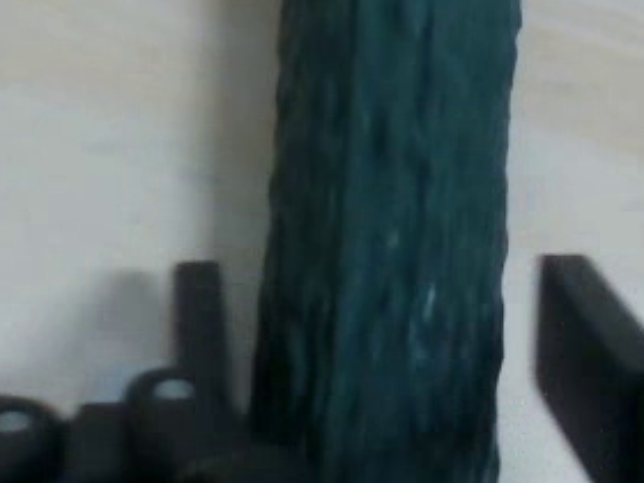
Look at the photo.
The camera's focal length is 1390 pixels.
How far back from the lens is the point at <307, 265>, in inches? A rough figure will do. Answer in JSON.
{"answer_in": 7}
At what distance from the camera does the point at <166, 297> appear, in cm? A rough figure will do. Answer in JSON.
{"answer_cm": 21}
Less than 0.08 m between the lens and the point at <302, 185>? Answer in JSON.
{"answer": false}
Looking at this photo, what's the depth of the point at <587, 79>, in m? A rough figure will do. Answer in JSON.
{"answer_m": 0.24}
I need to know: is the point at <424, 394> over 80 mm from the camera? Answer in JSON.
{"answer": true}
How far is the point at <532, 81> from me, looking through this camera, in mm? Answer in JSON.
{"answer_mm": 238}
